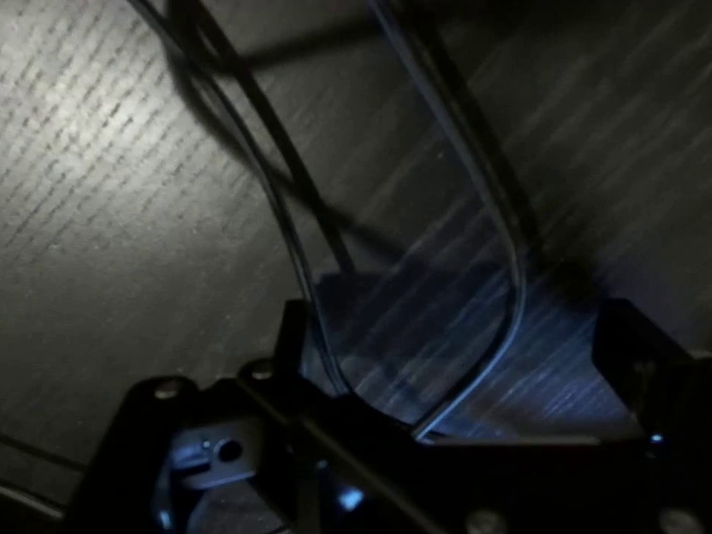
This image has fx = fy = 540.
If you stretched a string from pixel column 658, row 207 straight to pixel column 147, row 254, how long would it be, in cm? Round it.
15
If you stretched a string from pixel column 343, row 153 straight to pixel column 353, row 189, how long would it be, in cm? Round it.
1
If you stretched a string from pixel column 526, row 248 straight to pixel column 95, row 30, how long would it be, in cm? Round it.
13
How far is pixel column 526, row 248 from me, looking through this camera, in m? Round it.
0.16
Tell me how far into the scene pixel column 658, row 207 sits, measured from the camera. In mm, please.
152
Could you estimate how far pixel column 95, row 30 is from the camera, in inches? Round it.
6
